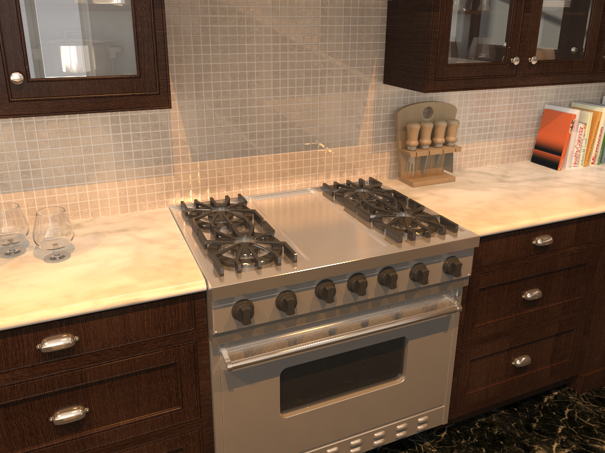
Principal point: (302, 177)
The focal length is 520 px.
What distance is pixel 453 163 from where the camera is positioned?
2477mm

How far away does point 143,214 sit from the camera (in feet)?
6.29

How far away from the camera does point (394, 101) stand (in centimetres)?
225

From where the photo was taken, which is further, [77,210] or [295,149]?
[295,149]

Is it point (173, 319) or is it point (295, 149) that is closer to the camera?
point (173, 319)

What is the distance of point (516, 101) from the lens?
253 cm

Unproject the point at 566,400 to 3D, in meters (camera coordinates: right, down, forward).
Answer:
(1.16, 0.98, 2.30)

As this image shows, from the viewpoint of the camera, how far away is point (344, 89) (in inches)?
84.2

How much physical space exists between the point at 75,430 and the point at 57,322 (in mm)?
352

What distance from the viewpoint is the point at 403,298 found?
5.62ft

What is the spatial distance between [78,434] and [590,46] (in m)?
2.36

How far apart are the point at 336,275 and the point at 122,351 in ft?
2.09

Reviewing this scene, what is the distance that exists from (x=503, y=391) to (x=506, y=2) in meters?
1.55

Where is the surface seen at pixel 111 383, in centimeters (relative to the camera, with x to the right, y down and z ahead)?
(-53, 57, 145)

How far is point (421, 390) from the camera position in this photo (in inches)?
75.4

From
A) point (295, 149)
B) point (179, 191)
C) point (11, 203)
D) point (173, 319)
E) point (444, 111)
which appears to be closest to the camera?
point (173, 319)

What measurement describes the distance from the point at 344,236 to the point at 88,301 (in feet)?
2.64

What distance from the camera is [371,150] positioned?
89.5 inches

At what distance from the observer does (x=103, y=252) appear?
1.61m

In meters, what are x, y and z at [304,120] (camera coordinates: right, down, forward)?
(0.01, -0.23, 2.11)

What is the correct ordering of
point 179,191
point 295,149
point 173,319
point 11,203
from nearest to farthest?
point 173,319 → point 11,203 → point 179,191 → point 295,149

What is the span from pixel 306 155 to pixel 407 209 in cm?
48

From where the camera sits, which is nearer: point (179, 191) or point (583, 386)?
point (179, 191)
